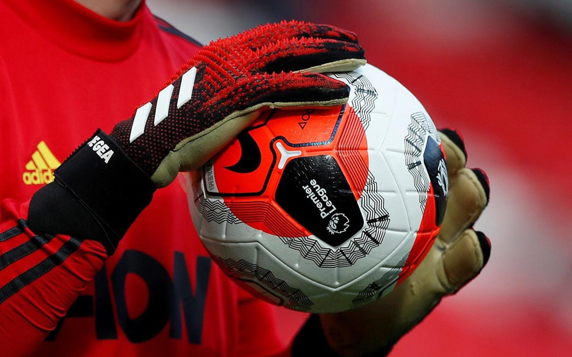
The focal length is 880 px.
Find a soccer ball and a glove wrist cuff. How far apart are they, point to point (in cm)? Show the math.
Soccer ball: pixel (327, 197), depth ≈ 73.5 cm
Glove wrist cuff: pixel (107, 185), depth ≈ 73.6 cm
Difference in the image plane ≈ 18.4 cm
Depth difference = 73.6 - 73.5 = 0.1 cm
Total distance = √(difference in the image plane² + depth difference²) = √(18.4² + 0.1²) = 18.4 cm
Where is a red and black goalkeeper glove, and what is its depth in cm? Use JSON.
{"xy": [191, 124], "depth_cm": 73.6}
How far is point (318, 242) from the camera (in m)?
0.74
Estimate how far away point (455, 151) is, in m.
0.92
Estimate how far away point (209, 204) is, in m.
0.77
